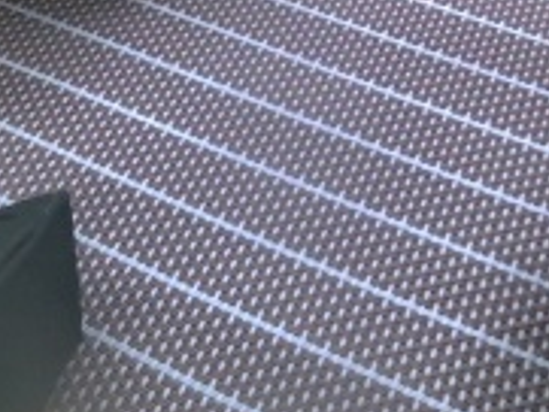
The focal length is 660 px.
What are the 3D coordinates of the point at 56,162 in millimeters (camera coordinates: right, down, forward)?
(-39, -8, 118)

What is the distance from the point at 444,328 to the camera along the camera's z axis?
0.342 ft

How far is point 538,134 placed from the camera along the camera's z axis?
4.78 inches

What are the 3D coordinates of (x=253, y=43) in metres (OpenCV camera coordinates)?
(-0.004, -0.033, 0.131)

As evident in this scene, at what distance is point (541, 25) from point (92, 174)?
0.094 metres

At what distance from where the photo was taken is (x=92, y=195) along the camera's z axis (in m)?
0.115

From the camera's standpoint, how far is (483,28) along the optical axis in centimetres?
13.3

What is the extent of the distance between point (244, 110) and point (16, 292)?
0.211 ft

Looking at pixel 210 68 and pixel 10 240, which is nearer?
pixel 10 240

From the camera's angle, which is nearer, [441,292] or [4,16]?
[441,292]

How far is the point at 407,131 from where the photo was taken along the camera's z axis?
122mm

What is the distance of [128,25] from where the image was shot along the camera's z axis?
0.437 ft

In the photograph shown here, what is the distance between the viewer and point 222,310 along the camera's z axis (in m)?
0.105

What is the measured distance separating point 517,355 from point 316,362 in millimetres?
31

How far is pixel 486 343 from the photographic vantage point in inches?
4.06

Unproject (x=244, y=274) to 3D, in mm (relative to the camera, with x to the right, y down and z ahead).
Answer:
(-5, 11, 108)

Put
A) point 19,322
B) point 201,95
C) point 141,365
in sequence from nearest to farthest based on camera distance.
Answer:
point 19,322
point 141,365
point 201,95

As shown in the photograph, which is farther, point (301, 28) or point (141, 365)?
point (301, 28)

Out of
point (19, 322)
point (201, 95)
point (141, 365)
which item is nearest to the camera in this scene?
point (19, 322)

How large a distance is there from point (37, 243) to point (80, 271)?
35 millimetres

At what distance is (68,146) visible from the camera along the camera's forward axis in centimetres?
12.0

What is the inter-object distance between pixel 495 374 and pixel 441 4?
0.076 metres
